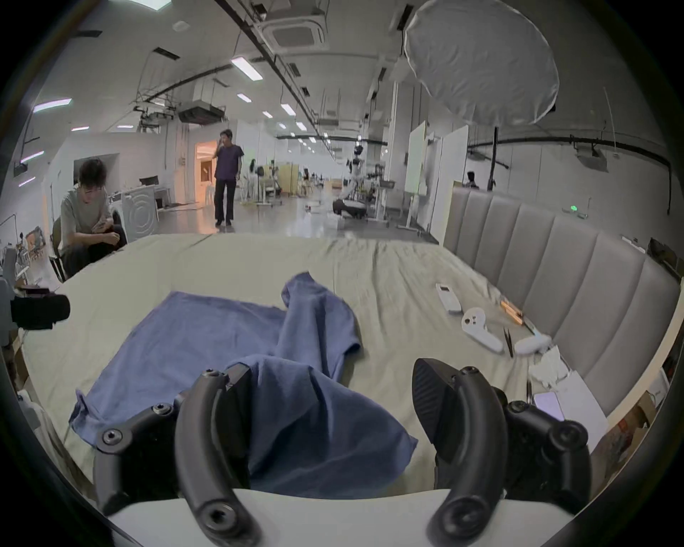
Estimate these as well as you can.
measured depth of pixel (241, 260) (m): 0.677
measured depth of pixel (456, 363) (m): 0.340
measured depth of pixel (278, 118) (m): 5.606
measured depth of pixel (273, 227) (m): 3.146
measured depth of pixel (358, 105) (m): 5.548
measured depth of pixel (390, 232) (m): 3.293
